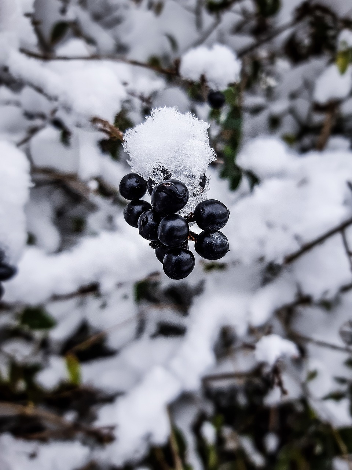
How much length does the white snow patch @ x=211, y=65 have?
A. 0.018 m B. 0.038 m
A
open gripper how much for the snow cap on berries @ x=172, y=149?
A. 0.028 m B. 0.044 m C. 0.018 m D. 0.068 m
C
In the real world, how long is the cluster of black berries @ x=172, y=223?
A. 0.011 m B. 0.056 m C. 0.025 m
C
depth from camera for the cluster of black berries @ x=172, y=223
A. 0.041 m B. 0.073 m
B
